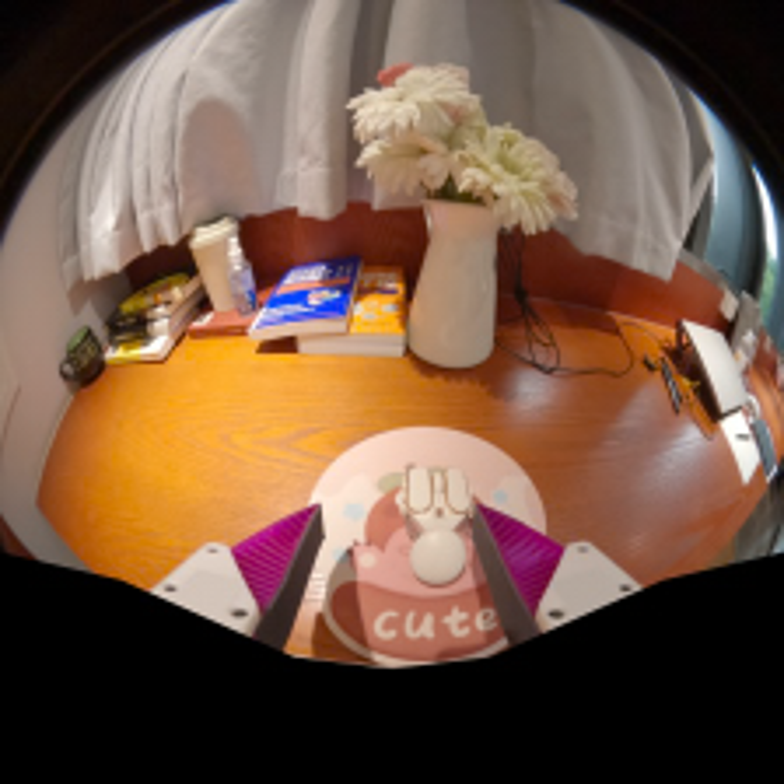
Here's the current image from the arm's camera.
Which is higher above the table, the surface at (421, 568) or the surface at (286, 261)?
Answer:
The surface at (286, 261)
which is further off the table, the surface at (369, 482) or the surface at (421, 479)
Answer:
The surface at (421, 479)
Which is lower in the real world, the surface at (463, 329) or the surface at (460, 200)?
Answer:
The surface at (463, 329)
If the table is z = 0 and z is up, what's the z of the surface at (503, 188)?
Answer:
24.8cm
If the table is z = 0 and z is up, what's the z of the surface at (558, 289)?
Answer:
3.2cm
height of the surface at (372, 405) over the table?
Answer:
0.0cm
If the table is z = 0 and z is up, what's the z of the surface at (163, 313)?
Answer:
6.7cm
